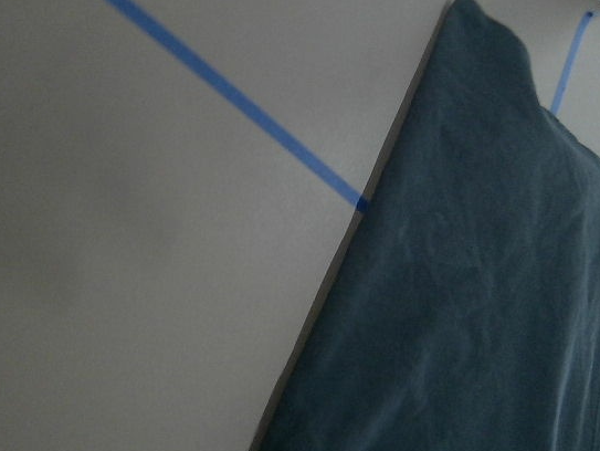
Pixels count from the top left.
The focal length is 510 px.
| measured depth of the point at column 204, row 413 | 25.6 centimetres |
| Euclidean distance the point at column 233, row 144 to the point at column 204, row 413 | 14.2 centimetres |
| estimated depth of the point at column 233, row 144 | 28.2 centimetres |
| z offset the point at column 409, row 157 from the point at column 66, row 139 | 11.9 centimetres |
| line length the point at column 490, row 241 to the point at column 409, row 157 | 10.0 centimetres |
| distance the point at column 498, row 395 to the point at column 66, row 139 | 33.5 centimetres |
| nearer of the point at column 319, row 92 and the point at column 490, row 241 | The point at column 319, row 92 |
